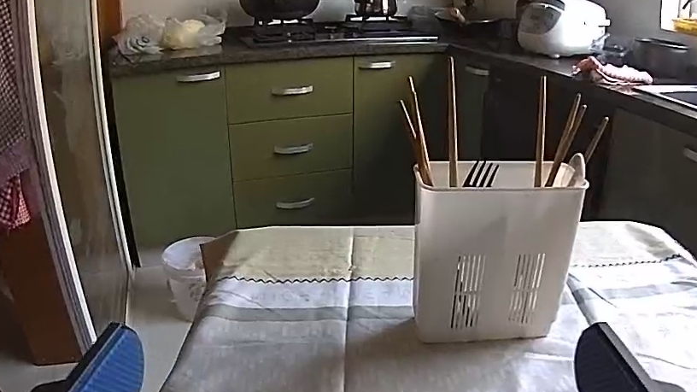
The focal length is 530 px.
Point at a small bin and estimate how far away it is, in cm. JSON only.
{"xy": [492, 250], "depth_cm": 42.9}
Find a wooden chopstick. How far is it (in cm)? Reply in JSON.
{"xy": [449, 57], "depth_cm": 198.4}
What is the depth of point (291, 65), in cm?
182.3
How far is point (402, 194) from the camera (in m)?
2.194
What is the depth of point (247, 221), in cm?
200.3
